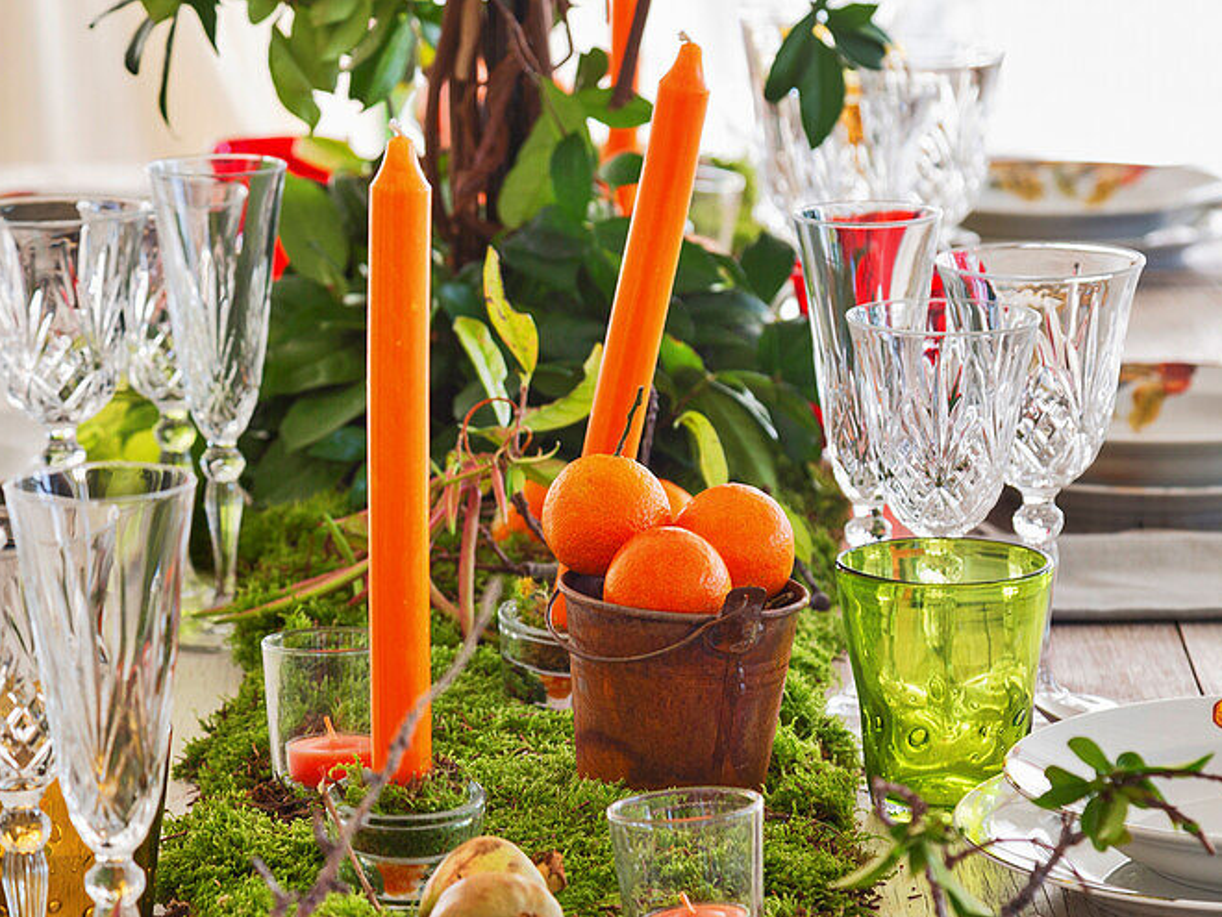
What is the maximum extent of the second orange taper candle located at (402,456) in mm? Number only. 250
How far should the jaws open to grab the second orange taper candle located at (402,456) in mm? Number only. 24
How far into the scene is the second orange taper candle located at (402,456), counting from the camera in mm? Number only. 1263
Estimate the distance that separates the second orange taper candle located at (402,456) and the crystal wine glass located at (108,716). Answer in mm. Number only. 206
